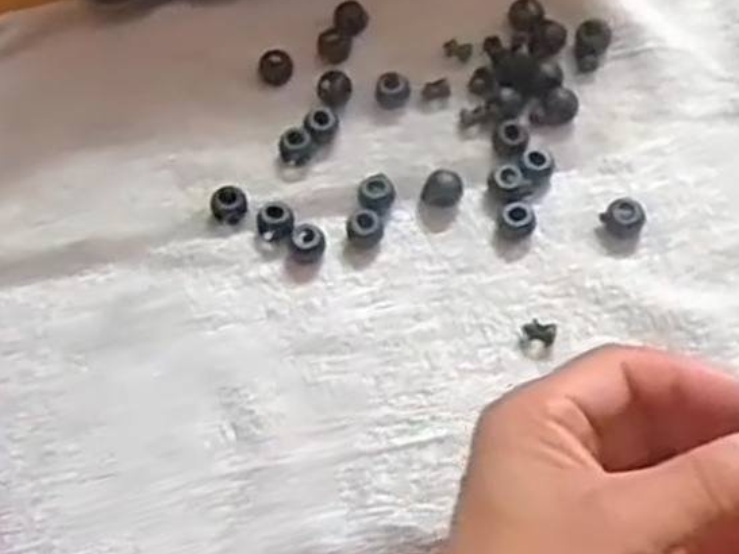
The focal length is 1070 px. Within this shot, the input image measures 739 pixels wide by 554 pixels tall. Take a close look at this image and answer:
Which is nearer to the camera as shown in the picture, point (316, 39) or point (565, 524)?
point (565, 524)

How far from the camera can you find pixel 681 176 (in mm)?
452

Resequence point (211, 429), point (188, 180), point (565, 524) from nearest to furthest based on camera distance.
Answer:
point (565, 524) < point (211, 429) < point (188, 180)

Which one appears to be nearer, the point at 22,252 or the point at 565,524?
the point at 565,524

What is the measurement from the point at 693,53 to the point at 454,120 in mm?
111

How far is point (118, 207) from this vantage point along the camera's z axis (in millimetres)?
448

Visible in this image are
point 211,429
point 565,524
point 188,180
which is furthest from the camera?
point 188,180

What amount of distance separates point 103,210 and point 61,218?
0.018m

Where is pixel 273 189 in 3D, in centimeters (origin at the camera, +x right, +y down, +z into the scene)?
(-4.1, -3.7, 44.9)

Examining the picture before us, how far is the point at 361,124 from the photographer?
0.466m

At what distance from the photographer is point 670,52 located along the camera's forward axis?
1.545ft

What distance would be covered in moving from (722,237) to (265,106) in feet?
0.658

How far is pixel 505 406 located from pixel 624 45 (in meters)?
0.206

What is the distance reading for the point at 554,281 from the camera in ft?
1.410

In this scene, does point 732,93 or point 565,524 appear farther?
point 732,93

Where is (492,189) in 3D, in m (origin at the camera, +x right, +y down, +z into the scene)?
(0.051, -0.036, 0.443)

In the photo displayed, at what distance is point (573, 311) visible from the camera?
1.388 feet

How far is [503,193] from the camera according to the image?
44.0cm

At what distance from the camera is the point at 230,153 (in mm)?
458

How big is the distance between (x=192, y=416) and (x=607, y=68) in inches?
9.23

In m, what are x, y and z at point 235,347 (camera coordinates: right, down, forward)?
(-0.053, 0.028, 0.419)

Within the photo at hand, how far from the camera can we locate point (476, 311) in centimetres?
42.4

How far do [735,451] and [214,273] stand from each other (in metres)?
0.212
